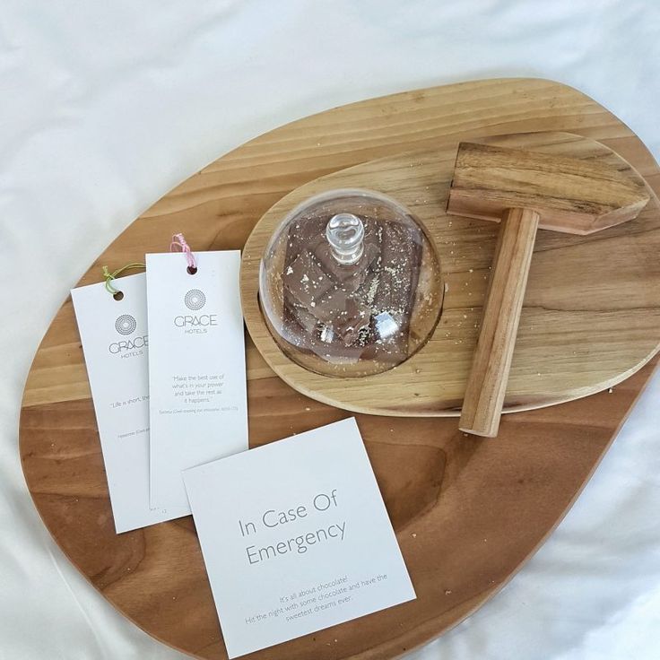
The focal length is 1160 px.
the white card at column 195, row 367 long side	15 cm.
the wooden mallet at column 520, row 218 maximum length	16 cm.
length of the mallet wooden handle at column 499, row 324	13 cm.
